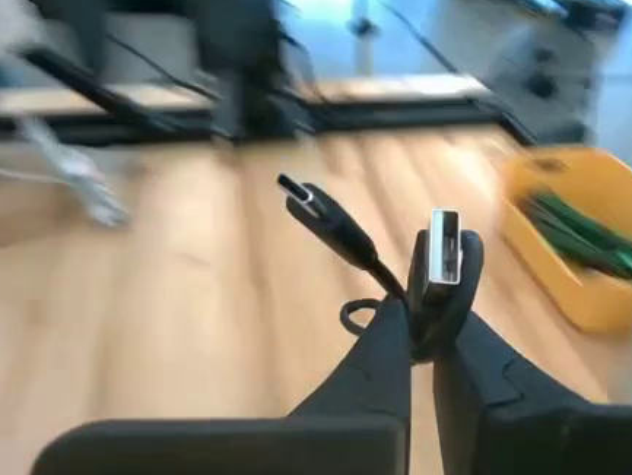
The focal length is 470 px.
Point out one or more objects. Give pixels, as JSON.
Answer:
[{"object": "short black USB cable", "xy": [441, 285]}]

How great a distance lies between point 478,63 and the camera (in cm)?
328.1

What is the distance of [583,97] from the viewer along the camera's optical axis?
223.6 cm

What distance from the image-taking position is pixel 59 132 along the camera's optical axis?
634mm

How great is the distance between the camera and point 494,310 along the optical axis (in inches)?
16.80

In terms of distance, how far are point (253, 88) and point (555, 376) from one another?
1.618ft

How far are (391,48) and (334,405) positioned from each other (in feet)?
12.186

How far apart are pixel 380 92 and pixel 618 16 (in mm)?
4356

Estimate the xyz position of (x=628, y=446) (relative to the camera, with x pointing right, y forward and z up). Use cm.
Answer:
(2.4, 3.3, -1.6)

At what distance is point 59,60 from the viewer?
21.82 inches

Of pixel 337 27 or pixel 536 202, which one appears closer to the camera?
pixel 536 202

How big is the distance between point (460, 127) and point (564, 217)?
27.3cm

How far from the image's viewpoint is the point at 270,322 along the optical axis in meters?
0.419

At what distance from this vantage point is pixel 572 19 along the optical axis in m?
3.834

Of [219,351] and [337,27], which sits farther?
[337,27]

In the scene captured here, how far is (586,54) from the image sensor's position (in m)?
2.184

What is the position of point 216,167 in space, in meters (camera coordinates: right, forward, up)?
(-0.121, 0.604, 0.087)

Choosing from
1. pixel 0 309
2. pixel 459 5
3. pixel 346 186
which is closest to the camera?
pixel 0 309
